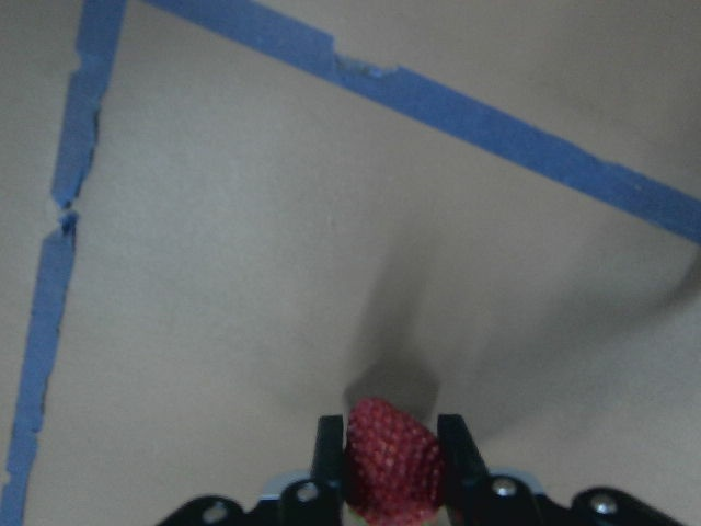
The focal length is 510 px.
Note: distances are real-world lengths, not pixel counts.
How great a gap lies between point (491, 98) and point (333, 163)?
43 mm

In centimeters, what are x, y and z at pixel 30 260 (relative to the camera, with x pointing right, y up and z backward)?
(-9.5, 0.1, -15.0)

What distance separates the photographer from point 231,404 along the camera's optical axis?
16.5cm

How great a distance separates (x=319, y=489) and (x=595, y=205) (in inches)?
3.87

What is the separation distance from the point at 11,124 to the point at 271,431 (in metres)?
0.12

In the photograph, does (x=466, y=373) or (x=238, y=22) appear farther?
(x=466, y=373)

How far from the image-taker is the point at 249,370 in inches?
6.27

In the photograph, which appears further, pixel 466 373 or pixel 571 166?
pixel 466 373

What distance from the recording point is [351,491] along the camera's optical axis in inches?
5.45

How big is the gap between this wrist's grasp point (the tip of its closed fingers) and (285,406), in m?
0.04

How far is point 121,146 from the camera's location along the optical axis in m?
0.14

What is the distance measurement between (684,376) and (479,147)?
92 millimetres

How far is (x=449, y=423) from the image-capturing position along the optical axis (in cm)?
15.1

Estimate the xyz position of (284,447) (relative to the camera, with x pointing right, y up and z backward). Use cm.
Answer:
(-2.3, -6.1, -16.9)

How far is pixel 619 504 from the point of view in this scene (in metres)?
0.10

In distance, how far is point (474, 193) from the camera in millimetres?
134

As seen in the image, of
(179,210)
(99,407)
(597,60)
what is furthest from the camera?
(99,407)

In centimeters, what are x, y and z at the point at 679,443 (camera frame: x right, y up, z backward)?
(10.2, -5.5, -15.7)

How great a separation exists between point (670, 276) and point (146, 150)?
14.6 centimetres

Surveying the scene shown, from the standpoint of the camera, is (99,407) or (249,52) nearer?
(249,52)

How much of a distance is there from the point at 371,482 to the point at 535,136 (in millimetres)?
100

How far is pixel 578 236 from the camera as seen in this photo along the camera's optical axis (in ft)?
0.45

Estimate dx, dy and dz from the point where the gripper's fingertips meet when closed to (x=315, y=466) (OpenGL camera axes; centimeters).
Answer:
(-2.1, 0.7, 3.2)

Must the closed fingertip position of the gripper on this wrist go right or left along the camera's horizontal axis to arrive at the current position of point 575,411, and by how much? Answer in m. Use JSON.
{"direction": "right", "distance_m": 0.056}

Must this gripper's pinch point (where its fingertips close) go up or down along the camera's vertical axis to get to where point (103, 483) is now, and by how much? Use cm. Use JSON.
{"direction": "down", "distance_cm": 2.0}

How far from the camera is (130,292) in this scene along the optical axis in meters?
0.15

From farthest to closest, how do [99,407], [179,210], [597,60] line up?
1. [99,407]
2. [179,210]
3. [597,60]
